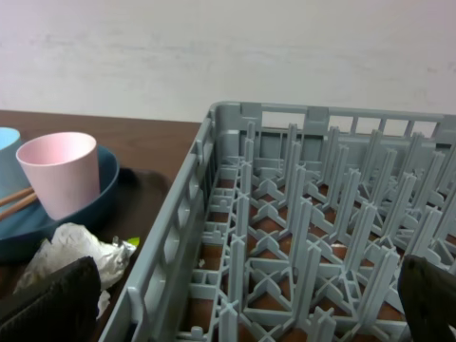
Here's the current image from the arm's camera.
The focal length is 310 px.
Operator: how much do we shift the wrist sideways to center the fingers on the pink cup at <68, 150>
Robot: Left 19.6 cm
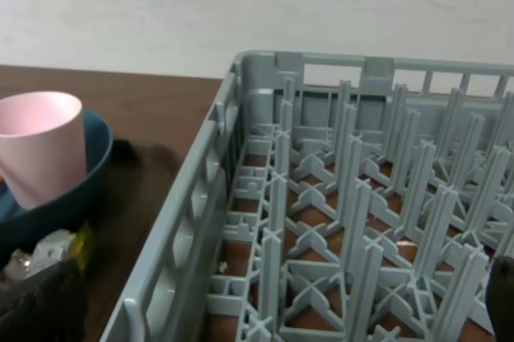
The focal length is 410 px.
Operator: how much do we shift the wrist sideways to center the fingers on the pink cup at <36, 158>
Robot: Left 18.0 cm
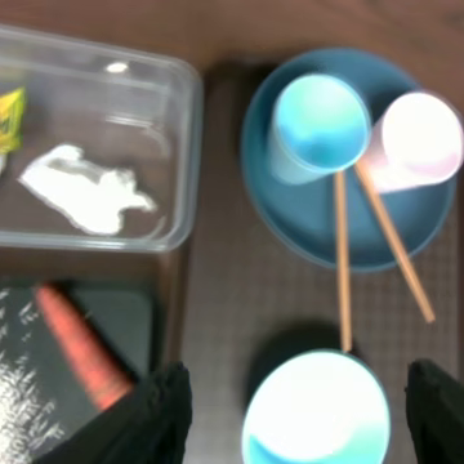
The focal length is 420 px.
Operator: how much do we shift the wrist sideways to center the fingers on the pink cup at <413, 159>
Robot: Right 9.7 cm
